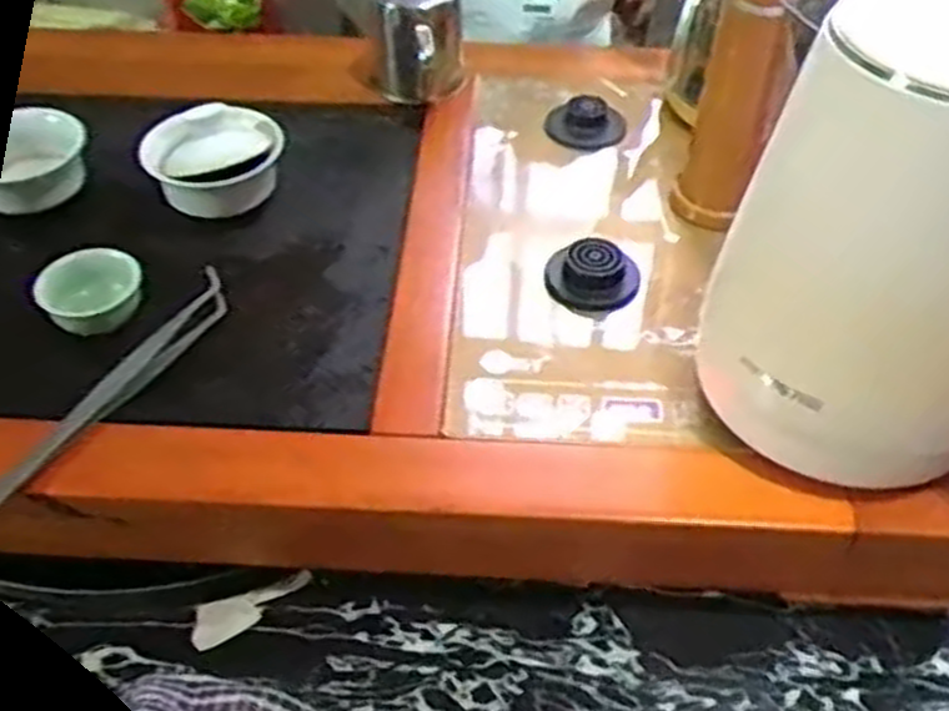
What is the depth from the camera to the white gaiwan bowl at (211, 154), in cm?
68.0
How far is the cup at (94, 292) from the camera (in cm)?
60.6
